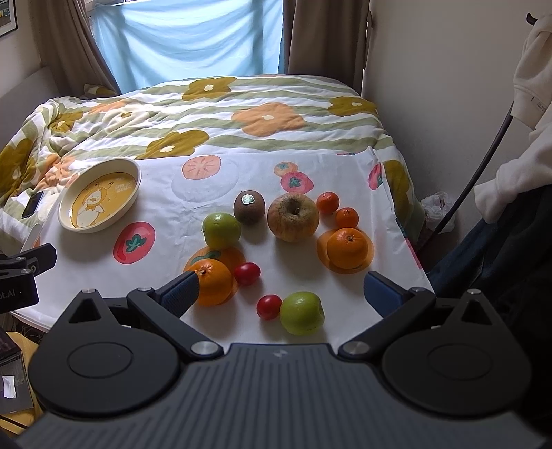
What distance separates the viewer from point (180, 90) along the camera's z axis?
121.3 cm

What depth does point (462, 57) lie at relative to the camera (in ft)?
1.90

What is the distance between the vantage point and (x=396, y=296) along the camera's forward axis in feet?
0.31

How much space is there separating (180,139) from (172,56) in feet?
3.24

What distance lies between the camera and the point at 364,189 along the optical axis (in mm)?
465

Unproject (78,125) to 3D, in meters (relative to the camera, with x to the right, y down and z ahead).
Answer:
(-1.042, -0.447, 0.979)

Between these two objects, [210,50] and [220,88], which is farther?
[210,50]

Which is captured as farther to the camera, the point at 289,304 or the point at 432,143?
the point at 432,143

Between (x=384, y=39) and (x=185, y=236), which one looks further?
(x=384, y=39)

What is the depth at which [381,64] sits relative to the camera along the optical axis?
115.6 cm

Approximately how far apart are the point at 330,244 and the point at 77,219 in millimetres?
470

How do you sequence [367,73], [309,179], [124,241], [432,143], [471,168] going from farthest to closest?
[367,73], [432,143], [471,168], [309,179], [124,241]

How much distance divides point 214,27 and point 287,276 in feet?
5.39

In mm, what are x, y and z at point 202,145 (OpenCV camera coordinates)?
(-266, -233, 851)

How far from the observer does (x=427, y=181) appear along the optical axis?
0.94 metres

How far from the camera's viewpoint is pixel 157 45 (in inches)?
51.52

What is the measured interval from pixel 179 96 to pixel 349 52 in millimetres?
1040

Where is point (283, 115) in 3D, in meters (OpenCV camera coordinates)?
(0.017, -0.400, 1.013)

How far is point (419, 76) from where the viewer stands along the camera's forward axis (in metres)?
0.87

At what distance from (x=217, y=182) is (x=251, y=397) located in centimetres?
45.4

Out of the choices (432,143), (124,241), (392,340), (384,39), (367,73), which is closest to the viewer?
(392,340)

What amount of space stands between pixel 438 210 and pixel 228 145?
778 mm

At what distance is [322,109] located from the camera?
1.07 meters
